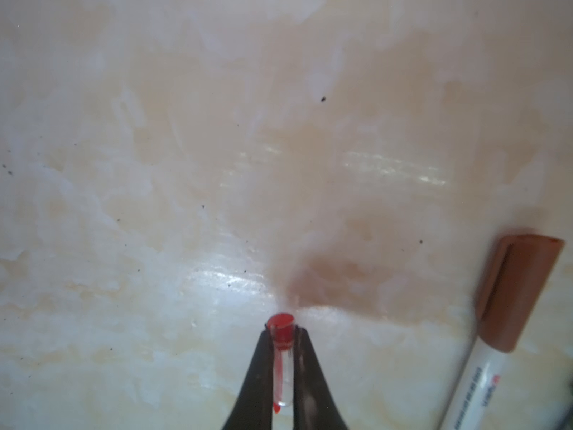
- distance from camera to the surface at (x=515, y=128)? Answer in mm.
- 81 millimeters.
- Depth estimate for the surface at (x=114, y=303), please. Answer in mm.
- Maybe 126 millimeters.
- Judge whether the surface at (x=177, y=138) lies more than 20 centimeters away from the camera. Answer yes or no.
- No.
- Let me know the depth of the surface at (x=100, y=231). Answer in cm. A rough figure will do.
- It's roughly 11 centimeters from the lens.
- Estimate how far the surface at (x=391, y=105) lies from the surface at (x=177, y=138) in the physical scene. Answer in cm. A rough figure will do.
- Roughly 8 centimeters in a straight line.
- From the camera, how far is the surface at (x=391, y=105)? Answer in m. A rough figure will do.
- About 0.08 meters.
